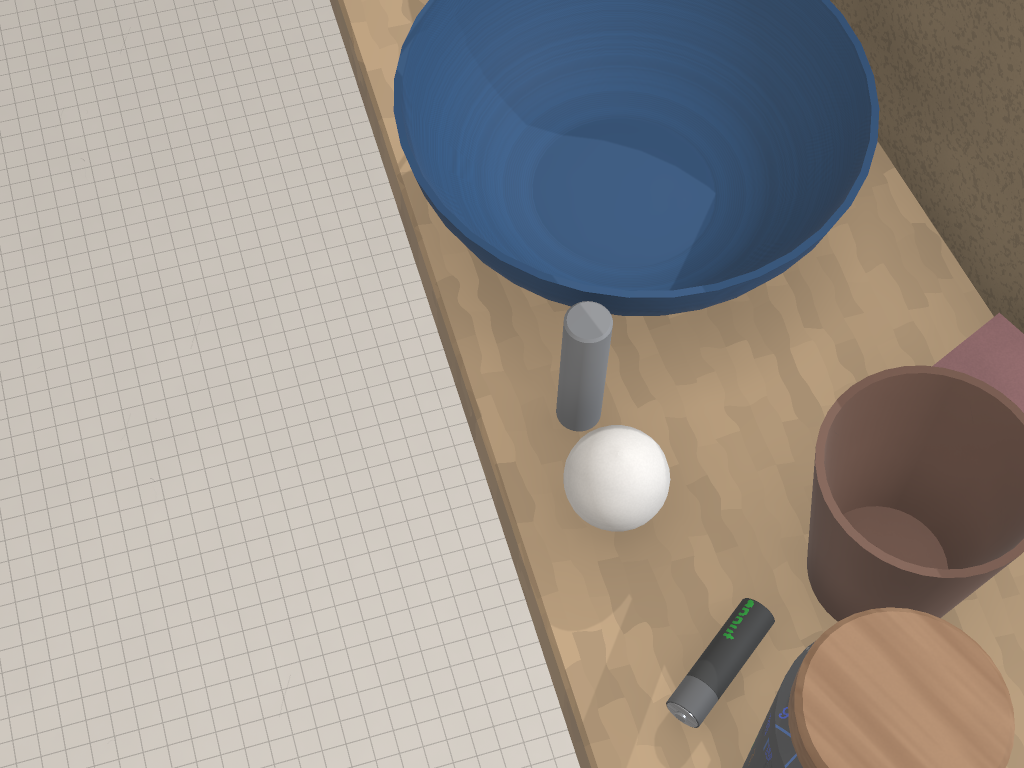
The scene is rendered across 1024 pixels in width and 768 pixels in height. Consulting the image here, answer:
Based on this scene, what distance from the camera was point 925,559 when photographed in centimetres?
62.6

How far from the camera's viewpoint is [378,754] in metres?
1.310

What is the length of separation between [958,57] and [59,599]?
957mm

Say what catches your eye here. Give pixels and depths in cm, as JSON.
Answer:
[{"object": "ball", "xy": [616, 478], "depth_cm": 60.3}, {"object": "cup", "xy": [915, 492], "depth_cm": 62.4}]

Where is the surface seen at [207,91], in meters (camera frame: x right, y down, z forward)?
(-0.299, -0.287, 1.634)

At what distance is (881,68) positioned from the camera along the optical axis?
70.3 centimetres

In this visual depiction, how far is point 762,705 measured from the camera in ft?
1.972

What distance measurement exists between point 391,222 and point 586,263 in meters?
0.890

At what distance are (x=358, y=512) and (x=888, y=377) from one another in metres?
0.888

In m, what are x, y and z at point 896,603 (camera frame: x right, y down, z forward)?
(0.131, 0.075, 0.569)

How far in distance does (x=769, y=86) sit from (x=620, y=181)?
0.246ft

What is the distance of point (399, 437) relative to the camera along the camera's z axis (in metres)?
1.449

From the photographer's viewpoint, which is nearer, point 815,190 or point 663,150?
point 815,190

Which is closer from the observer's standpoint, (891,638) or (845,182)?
(891,638)

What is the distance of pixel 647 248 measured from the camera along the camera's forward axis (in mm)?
694

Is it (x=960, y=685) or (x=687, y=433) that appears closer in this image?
(x=960, y=685)

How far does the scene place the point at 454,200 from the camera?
67.3 centimetres

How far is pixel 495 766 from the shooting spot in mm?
1307
